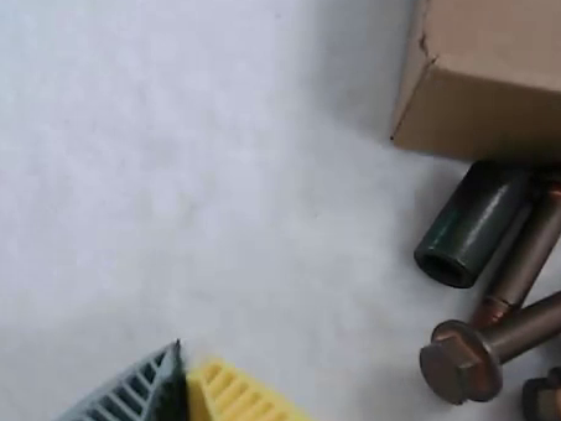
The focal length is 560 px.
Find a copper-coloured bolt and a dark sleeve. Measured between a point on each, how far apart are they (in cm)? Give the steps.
Copper-coloured bolt: at (538, 242), depth ≈ 16.0 cm
Dark sleeve: at (472, 224), depth ≈ 15.9 cm
Offset across the image ≈ 2.0 cm
Depth offset = 16.0 − 15.9 = 0.1 cm
Straight-line distance = √(offset across the image² + depth offset²) = √(2.0² + 0.1²) = 2.0 cm
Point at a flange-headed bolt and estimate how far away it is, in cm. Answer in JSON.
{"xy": [465, 359], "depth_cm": 13.9}
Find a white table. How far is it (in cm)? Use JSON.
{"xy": [67, 138], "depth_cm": 19.0}
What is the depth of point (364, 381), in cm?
16.0
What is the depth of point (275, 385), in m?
0.160
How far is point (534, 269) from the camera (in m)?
0.159
